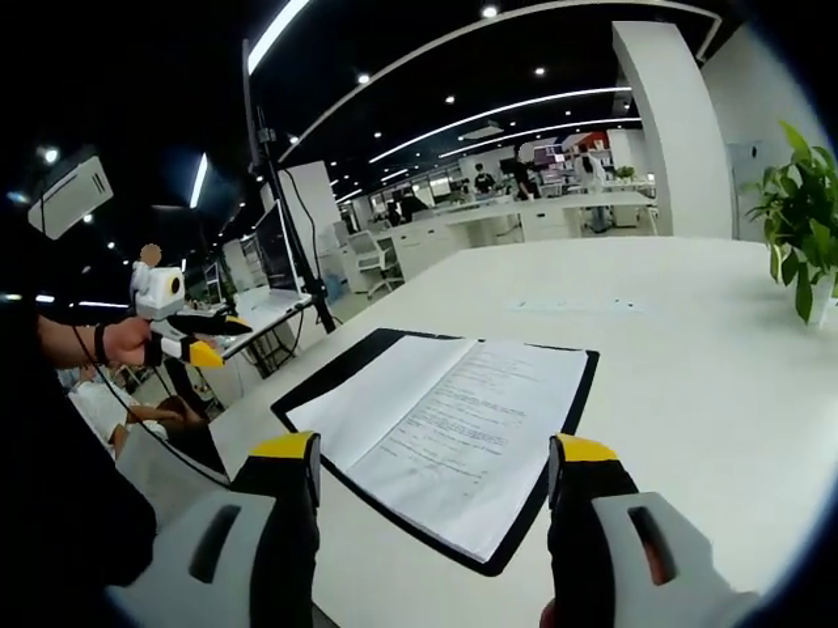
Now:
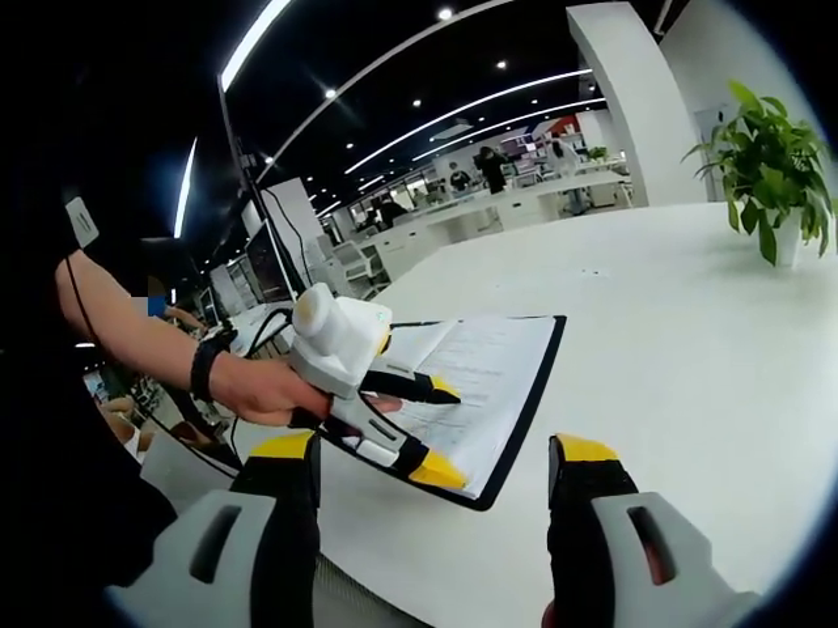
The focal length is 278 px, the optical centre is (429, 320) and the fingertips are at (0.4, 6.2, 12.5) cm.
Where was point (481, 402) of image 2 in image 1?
[500, 448]
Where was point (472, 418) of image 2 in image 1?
[488, 466]
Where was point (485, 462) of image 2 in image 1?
[498, 525]
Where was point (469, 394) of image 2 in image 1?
[487, 435]
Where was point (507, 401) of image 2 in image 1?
[529, 450]
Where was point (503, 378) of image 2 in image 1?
[527, 421]
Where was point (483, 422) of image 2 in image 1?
[501, 474]
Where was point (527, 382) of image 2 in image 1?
[553, 430]
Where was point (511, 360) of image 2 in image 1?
[537, 399]
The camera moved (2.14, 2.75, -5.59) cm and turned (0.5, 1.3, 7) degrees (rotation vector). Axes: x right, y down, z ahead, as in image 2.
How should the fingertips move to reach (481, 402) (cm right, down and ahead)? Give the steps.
Match in image 1: (500, 448)
Lens distortion: too large to triangulate
Estimated depth ≈ 31.2 cm
Right of the camera ≈ 6.0 cm
Down from the camera ≈ 9.7 cm
Offset = (right, down, depth) - fingertips = (6.0, 9.7, 31.2) - (0.4, 6.2, 12.5) = (5.6, 3.5, 18.7) cm
Would closing now pinch that exact spot? no
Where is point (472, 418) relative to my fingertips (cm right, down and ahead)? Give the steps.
Match in image 1: (488, 466)
Lens distortion: too large to triangulate
Estimated depth ≈ 29.4 cm
Right of the camera ≈ 4.7 cm
Down from the camera ≈ 10.9 cm
Offset = (right, down, depth) - fingertips = (4.7, 10.9, 29.4) - (0.4, 6.2, 12.5) = (4.3, 4.7, 16.9) cm
Would closing now pinch that exact spot? no
